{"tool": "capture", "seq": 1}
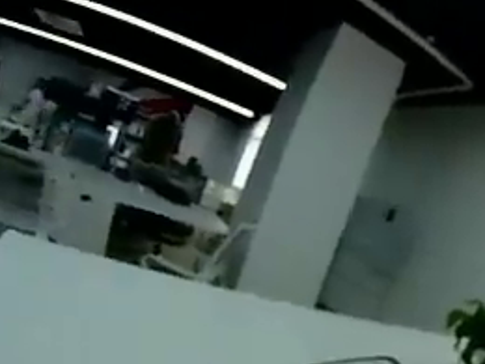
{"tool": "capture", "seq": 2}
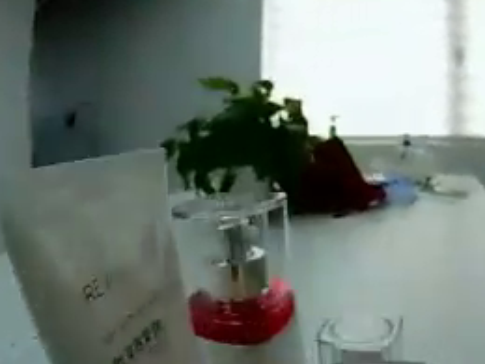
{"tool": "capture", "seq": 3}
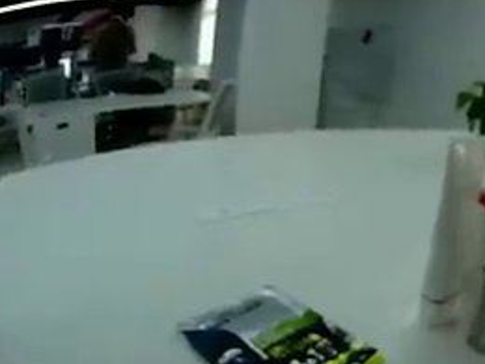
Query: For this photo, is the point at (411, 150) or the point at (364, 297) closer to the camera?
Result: The point at (364, 297)
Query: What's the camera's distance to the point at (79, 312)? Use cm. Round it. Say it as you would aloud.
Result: Thirty-nine centimetres
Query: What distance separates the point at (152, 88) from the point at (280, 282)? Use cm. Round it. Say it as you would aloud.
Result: Two hundred eighty-six centimetres
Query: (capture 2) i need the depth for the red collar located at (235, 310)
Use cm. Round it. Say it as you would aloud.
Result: Fourteen centimetres
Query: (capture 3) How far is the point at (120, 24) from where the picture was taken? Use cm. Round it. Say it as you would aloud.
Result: Three hundred ninety-six centimetres
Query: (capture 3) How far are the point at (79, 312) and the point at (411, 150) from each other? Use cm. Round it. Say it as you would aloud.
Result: One hundred one centimetres
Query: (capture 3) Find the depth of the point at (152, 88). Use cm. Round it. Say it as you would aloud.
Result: Three hundred four centimetres
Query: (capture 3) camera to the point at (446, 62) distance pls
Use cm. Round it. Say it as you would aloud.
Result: Two hundred sixty-seven centimetres
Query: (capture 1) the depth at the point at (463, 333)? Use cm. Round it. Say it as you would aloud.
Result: Ninety-five centimetres
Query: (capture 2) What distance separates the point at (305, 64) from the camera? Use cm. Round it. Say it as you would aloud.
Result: Two hundred forty-four centimetres
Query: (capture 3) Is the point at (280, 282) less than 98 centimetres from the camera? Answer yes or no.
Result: Yes
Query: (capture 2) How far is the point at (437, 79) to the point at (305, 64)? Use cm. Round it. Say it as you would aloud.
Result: Eighty-two centimetres
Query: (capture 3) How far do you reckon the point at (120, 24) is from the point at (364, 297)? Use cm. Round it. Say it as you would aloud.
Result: Four hundred thirty-one centimetres
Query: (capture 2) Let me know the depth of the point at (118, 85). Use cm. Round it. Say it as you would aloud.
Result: Two hundred ninety-nine centimetres
